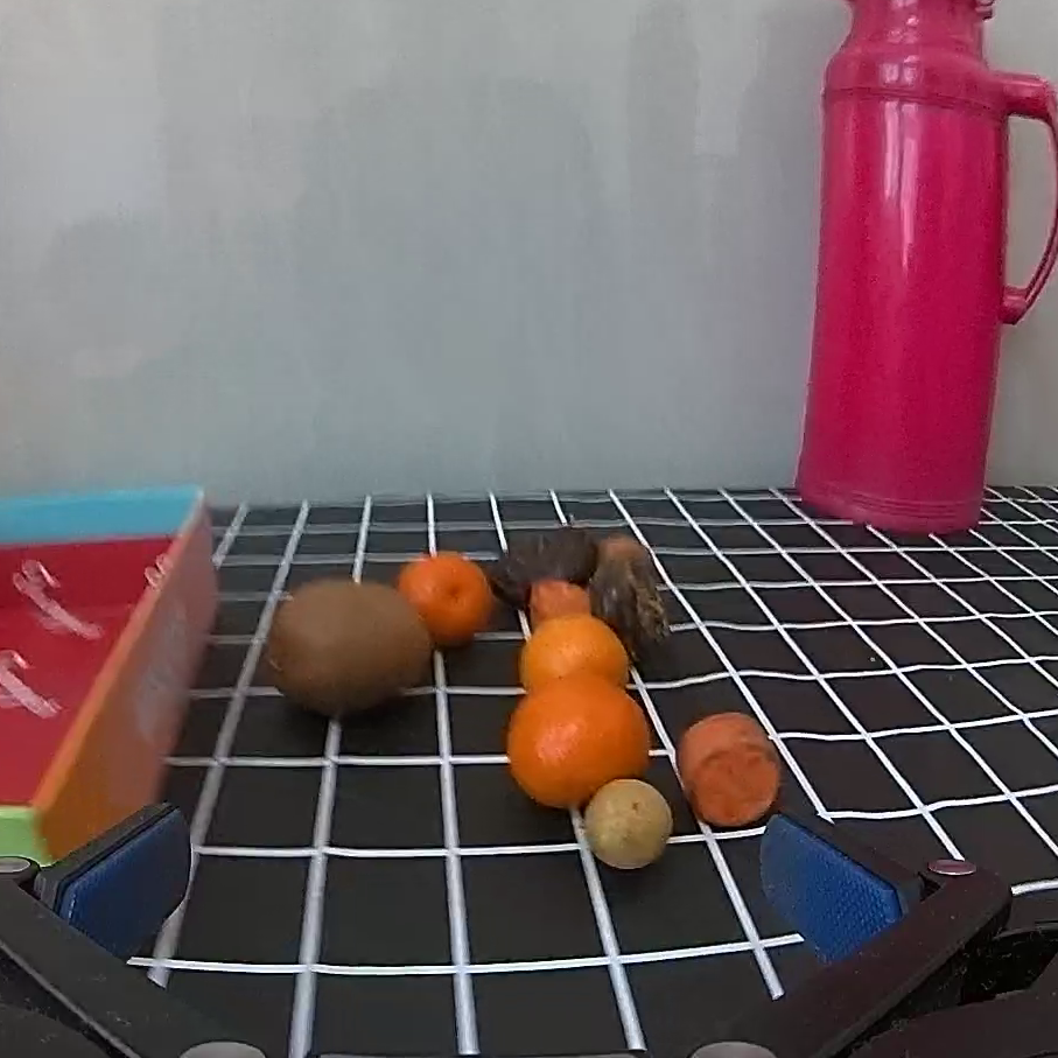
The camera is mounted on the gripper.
Input: The small tan round fruit at column 625, row 821 and the kiwi at column 347, row 647: which one is nearer to the camera? Tell me briefly.
Output: The small tan round fruit is the nearer one.
Input: How far is the small tan round fruit at column 625, row 821 located from the kiwi at column 347, row 647? Roughly is fine. Tell me briefly.
Output: Around 12 cm.
Input: How broad is the kiwi at column 347, row 647? Roughly is fine. Tell me briefly.
Output: My estimate is 6 cm.
Input: 4 cm of clearance, enough for the small tan round fruit at column 625, row 821? (yes/no)
Output: Yes.
